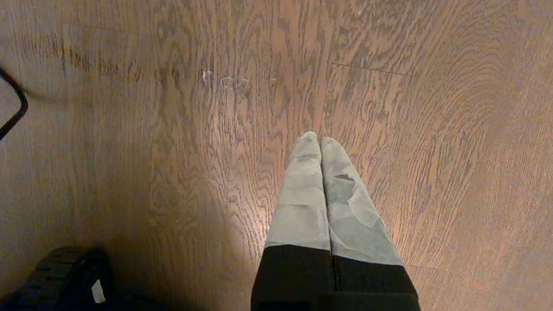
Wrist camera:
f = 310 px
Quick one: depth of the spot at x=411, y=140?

About 499 millimeters

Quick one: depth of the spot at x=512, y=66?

About 457 millimeters

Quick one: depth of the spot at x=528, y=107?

About 476 millimeters

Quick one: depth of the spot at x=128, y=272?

About 595 millimeters

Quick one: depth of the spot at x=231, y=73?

About 473 millimeters

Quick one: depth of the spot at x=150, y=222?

About 559 millimeters

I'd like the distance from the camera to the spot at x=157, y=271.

About 592 millimeters

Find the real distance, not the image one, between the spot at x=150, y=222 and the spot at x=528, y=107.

About 675 millimeters

